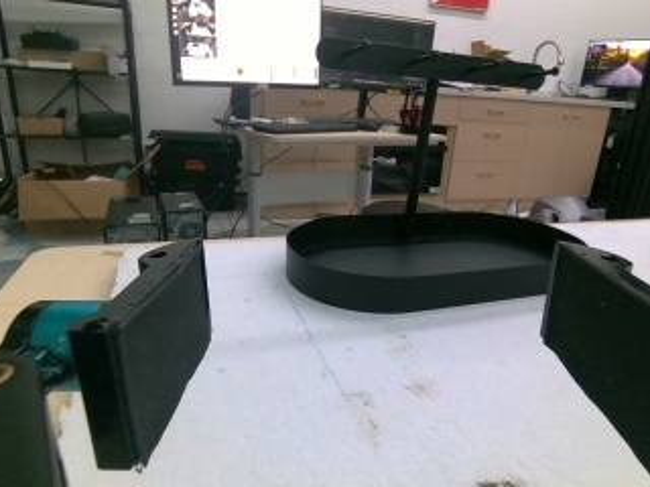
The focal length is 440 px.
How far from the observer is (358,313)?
0.33 metres

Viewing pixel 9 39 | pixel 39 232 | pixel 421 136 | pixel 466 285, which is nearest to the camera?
pixel 466 285

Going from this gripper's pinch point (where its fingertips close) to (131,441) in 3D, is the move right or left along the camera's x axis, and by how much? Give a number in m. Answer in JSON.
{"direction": "left", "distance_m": 0.042}

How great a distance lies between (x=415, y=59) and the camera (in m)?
0.39

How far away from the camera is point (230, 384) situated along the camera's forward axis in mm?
242

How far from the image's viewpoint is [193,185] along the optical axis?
272.8cm

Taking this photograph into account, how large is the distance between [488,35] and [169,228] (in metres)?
2.79

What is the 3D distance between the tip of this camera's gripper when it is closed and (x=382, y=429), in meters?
0.13

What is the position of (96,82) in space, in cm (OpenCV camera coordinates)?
(-148.0, -104.8, 285.0)

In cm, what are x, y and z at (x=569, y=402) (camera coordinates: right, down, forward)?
(13.6, 8.8, 24.1)

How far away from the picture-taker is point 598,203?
3.38m

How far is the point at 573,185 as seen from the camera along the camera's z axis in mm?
3317

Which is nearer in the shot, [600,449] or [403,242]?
[600,449]

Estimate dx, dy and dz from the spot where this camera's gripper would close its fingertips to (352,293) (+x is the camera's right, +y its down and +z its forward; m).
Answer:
(0.008, 0.030, 0.214)

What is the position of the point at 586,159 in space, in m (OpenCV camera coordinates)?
(1.979, -0.640, 3.284)

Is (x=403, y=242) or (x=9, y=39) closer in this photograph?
(x=403, y=242)

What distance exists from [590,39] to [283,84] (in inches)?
116.25

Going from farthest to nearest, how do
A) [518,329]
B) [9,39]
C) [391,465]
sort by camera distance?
[9,39] → [518,329] → [391,465]

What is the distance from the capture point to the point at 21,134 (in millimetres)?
2576

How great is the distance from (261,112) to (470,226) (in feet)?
7.46

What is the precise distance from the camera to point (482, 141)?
9.730 feet

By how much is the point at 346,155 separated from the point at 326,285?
2193 mm

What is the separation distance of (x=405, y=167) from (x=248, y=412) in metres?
2.66

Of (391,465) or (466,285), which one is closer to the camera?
(391,465)

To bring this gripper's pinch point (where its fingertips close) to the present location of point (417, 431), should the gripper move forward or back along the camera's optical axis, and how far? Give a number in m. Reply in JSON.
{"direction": "forward", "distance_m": 0.103}

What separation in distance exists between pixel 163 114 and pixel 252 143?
4.679ft

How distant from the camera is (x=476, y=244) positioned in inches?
19.10
